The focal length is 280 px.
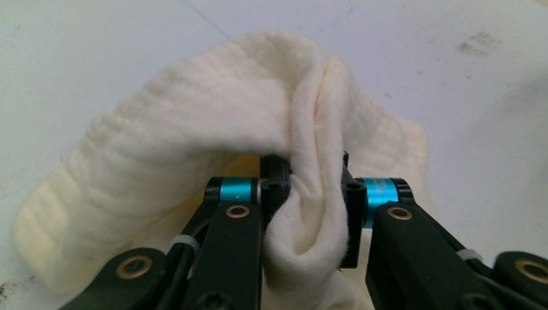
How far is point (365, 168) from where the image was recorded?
0.137 m

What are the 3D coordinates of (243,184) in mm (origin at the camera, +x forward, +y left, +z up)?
(86, 9, -9)

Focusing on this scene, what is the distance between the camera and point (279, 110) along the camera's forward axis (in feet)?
0.364

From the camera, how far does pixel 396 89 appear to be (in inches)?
7.93

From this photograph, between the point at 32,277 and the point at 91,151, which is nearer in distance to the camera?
the point at 32,277

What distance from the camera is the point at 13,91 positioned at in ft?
0.515

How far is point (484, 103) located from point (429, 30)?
88 mm

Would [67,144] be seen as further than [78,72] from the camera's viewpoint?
No

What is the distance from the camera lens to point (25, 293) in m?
0.092

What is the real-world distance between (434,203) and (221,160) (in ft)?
0.397

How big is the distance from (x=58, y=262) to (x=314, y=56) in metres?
0.123

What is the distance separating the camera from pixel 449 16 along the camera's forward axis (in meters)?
0.268

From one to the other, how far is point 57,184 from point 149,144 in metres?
0.048

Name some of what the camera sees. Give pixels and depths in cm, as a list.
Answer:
- cloth (194, 116): 10.6 cm

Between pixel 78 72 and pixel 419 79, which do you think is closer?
pixel 78 72

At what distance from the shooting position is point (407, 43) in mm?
235

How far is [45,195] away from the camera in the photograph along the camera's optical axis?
107 mm

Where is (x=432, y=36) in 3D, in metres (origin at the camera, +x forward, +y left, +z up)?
(0.245, -0.139, 0.104)
